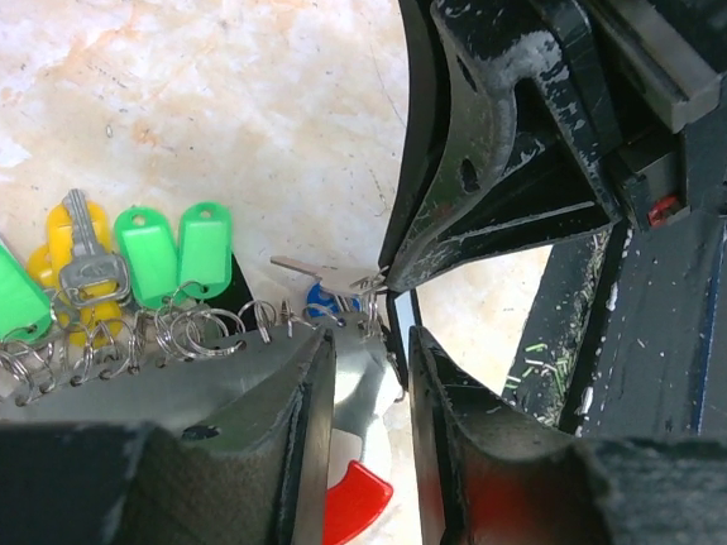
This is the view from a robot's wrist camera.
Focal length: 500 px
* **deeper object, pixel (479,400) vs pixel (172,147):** Pixel (172,147)
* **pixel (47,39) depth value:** 0.236 m
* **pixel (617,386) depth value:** 0.249 m
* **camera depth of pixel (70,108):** 0.226 m
